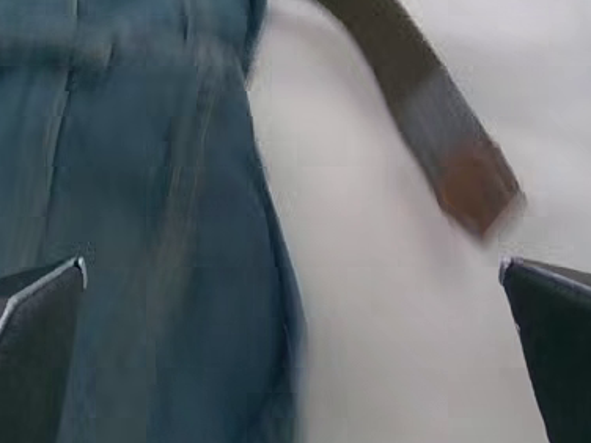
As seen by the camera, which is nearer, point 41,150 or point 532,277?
point 532,277

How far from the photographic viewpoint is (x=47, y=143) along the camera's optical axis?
0.729ft

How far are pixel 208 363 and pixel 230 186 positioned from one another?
0.227ft

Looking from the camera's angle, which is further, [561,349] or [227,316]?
[227,316]

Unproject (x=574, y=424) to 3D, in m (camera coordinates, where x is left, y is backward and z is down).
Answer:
(-0.037, -0.084, 0.027)

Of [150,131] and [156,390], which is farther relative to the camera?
[150,131]

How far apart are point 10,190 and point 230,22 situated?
0.13 meters

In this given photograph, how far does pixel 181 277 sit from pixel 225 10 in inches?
6.17

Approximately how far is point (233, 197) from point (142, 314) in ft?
0.18

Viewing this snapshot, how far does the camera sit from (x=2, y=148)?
0.22 metres

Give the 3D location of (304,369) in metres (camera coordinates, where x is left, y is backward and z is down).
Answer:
(-0.002, -0.192, 0.046)

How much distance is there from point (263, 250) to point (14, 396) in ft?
0.45

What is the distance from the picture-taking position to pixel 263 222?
0.21m

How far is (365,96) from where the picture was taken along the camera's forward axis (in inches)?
11.19

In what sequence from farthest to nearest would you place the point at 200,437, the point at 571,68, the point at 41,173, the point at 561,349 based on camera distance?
1. the point at 571,68
2. the point at 41,173
3. the point at 200,437
4. the point at 561,349

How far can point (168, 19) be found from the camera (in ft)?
0.92

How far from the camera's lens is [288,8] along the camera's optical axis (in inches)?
12.75

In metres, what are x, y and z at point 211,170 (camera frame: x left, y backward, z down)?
(0.030, -0.222, -0.018)

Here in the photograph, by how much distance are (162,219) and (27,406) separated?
139 mm

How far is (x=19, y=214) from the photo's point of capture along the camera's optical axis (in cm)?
20.3

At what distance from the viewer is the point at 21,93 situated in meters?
0.24

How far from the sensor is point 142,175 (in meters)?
0.22

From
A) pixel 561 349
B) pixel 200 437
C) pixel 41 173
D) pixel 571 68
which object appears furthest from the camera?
pixel 571 68
